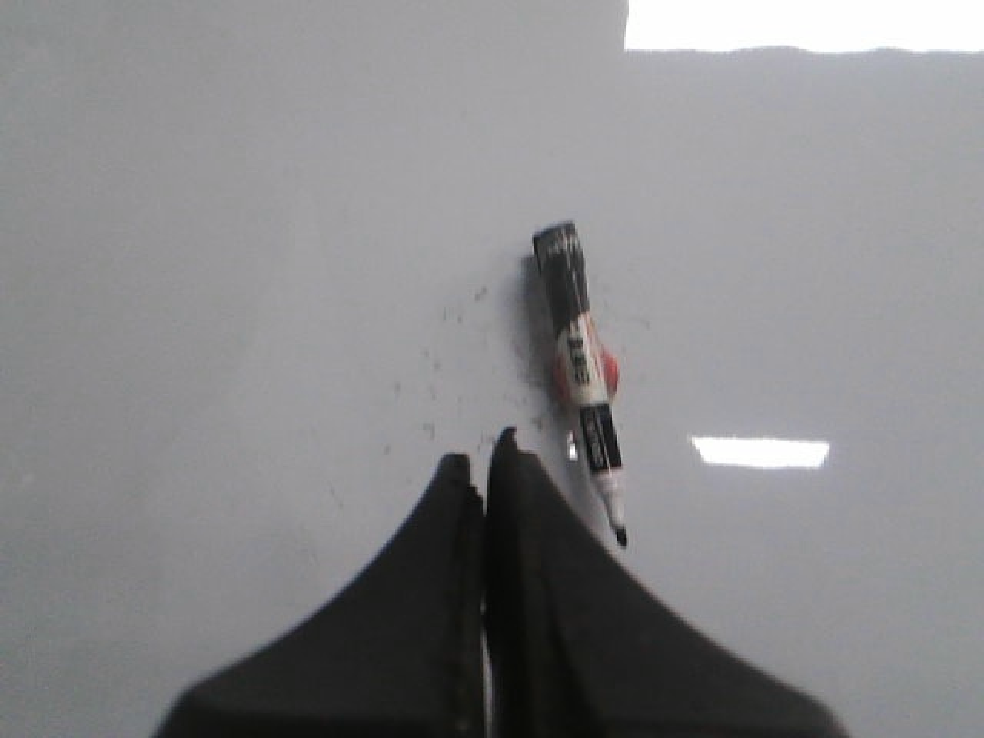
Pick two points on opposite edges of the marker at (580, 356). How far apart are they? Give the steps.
Physical size ≈ 12.1 cm
Opposite edges: (543, 230), (622, 495)
Size in the image = √((622 - 543)² + (495 - 230)²) = 277 px
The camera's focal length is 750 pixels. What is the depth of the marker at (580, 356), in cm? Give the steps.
Depth = focal length · physical size / size in the image = 750 · 12.1 / 277 = 32.8 cm
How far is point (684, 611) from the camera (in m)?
0.33
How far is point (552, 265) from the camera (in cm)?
33.4
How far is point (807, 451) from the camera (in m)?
0.34
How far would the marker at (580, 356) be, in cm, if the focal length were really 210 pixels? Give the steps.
Depth = focal length · physical size / size in the image = 210 · 12.1 / 277 = 9.2 cm
